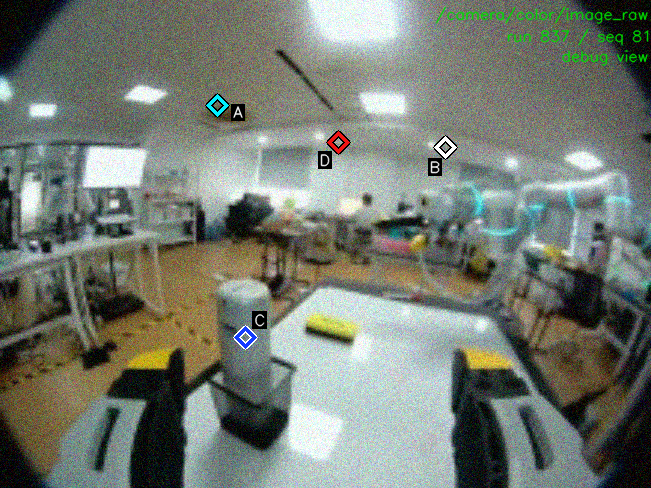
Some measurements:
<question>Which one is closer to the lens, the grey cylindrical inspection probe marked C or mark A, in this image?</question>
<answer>Of the two, the grey cylindrical inspection probe marked C and mark A, the one nearest the camera is the grey cylindrical inspection probe marked C.</answer>
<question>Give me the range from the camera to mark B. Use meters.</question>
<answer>The range from the camera to mark B is 3.88m.</answer>
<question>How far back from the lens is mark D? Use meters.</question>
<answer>Mark D lies at roughly 4.76m from the camera.</answer>
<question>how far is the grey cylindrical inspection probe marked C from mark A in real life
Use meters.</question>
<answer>The distance separating mark A and the grey cylindrical inspection probe marked C is roughly 4.10m.</answer>
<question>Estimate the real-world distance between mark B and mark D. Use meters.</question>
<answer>Mark D lies at a distance from mark B of about 2.29m.</answer>
